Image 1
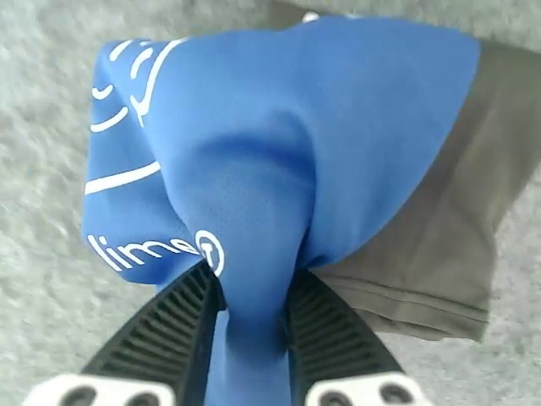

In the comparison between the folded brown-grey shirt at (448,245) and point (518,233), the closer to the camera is the folded brown-grey shirt at (448,245).
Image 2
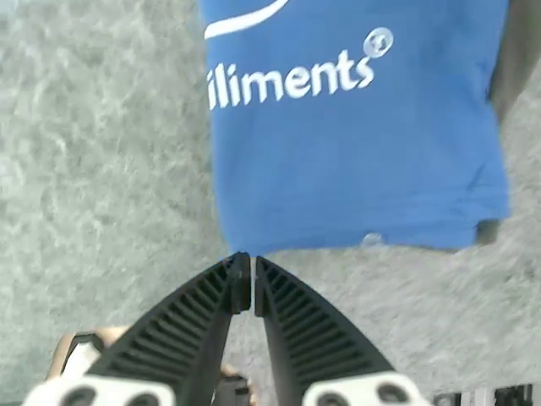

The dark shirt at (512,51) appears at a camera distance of 0.191 meters.
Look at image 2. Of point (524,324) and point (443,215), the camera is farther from point (524,324).
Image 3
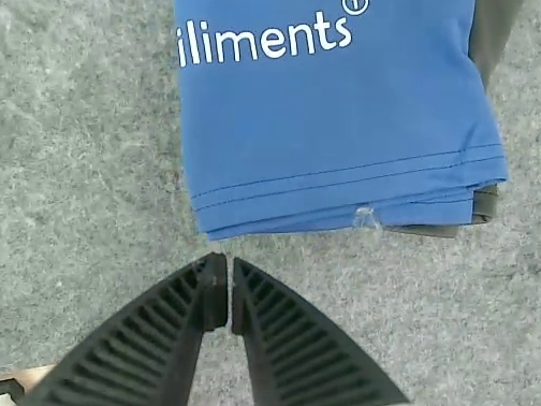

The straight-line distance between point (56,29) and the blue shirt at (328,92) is 0.136 meters.
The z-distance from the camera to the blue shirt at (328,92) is 0.228 meters.
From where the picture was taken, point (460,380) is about 0.311 meters away.
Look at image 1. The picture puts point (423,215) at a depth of 0.203 meters.
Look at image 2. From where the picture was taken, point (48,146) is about 0.223 meters away.
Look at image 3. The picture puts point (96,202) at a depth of 0.249 meters.
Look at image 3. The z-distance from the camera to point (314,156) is 0.225 meters.
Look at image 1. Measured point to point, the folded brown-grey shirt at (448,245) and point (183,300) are 0.158 meters apart.
